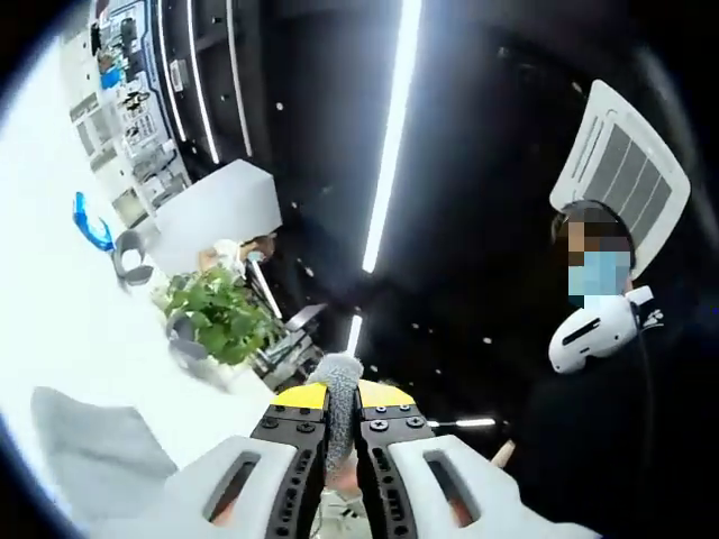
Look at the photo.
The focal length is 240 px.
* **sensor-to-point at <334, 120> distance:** 2.20m.
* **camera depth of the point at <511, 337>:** 2.34m.
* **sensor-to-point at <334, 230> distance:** 3.38m.
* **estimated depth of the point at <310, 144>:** 2.62m.
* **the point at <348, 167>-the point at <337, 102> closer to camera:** The point at <337, 102>.
